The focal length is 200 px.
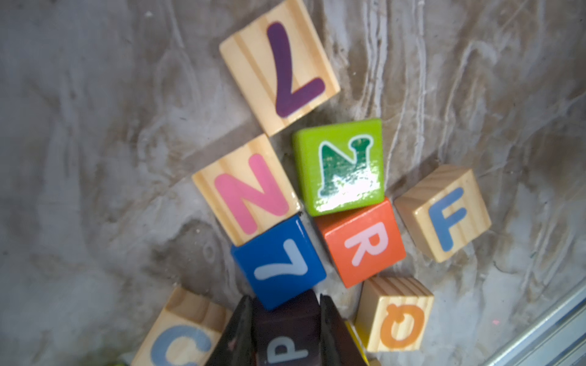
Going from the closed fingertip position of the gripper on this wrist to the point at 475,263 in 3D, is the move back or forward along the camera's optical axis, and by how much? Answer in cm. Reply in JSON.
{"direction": "forward", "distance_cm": 2.1}

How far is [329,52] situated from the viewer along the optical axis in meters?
0.081

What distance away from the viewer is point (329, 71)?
6.9 centimetres

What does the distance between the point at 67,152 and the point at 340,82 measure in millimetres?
107

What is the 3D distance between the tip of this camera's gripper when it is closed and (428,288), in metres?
0.081

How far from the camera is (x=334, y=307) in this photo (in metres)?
0.084

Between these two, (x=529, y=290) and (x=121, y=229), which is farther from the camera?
(x=529, y=290)

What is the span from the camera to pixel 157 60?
7.3 cm

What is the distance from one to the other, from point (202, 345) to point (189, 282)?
25 millimetres

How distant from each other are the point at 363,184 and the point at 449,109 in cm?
5.9

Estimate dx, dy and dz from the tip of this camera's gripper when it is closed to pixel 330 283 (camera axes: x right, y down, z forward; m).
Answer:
(0.021, -0.006, 0.010)

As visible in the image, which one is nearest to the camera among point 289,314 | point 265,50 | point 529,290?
point 265,50

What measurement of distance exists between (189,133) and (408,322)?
12.7 centimetres

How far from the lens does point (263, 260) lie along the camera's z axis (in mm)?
80

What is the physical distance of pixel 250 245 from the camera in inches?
3.08

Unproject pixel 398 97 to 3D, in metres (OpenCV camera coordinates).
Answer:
(0.047, -0.037, 0.088)

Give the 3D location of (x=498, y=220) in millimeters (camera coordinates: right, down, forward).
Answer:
(114, 15, 111)

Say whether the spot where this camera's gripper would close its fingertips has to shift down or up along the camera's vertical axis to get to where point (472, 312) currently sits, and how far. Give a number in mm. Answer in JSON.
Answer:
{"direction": "down", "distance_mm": 19}

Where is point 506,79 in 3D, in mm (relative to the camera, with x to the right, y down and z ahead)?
(98, -47, 93)

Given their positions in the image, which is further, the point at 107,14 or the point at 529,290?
the point at 529,290

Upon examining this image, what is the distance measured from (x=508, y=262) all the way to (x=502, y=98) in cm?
8.8

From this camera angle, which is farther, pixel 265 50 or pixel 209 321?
pixel 209 321

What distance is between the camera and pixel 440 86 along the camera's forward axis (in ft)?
0.295

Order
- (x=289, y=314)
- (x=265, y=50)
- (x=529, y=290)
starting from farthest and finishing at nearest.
(x=529, y=290), (x=289, y=314), (x=265, y=50)

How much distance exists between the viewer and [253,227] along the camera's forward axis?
0.078 m

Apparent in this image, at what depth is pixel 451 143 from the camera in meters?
0.097

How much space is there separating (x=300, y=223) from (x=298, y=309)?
3.6 centimetres
